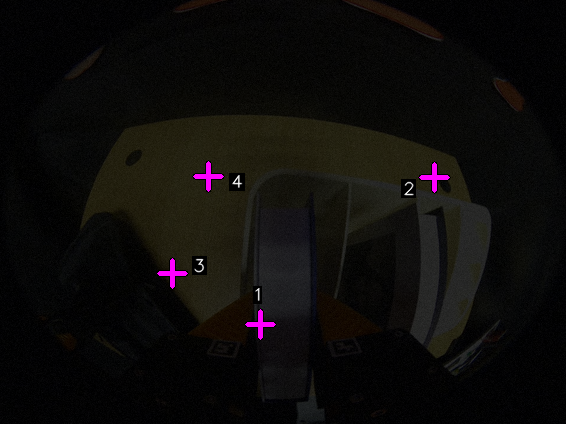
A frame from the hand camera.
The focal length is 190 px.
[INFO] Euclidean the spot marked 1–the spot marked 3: 255 millimeters.
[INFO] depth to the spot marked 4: 343 millimeters.
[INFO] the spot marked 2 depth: 377 millimeters.
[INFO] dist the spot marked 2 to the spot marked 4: 549 millimeters.
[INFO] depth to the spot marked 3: 275 millimeters.
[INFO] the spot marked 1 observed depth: 98 millimeters.
